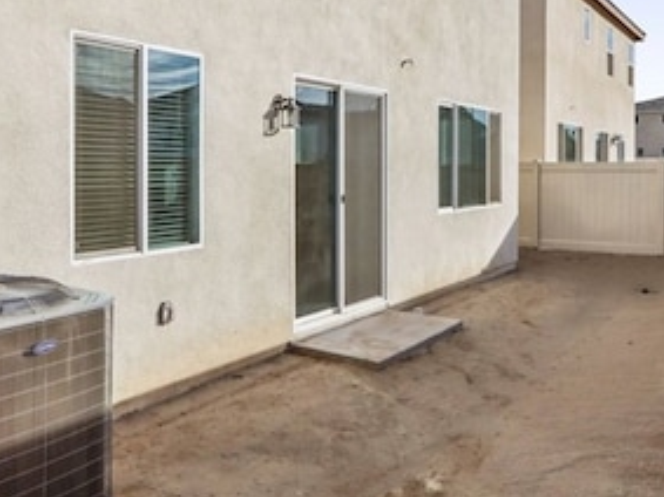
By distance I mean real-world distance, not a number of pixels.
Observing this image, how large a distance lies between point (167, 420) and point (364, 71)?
4011mm

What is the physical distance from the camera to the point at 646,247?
40.7 ft

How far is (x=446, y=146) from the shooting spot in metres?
9.02

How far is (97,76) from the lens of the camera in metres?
4.52

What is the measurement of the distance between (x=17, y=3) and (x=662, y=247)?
1123 cm

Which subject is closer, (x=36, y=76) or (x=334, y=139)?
(x=36, y=76)

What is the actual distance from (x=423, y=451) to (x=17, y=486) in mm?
2547

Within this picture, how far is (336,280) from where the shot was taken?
714 centimetres

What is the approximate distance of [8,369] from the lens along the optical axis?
2.82 meters

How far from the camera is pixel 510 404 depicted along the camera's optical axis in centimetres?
552

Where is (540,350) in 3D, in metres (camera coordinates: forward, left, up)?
(6.99, -2.00, -0.96)

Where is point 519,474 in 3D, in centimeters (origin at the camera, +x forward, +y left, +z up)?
(418, -106, -126)

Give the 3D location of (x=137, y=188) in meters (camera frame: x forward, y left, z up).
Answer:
(4.83, 1.29, 0.41)

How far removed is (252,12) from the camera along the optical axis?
18.7ft

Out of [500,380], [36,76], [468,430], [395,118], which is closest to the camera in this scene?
[36,76]

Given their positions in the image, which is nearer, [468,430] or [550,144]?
[468,430]

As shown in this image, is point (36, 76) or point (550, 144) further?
point (550, 144)

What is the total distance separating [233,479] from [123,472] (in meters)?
0.60

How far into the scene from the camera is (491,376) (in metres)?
6.16

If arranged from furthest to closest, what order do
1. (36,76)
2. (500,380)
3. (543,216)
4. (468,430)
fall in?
(543,216)
(500,380)
(468,430)
(36,76)

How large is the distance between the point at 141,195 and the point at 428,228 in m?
4.49

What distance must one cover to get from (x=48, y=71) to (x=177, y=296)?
1.81 m

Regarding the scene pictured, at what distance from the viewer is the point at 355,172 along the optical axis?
7302 mm
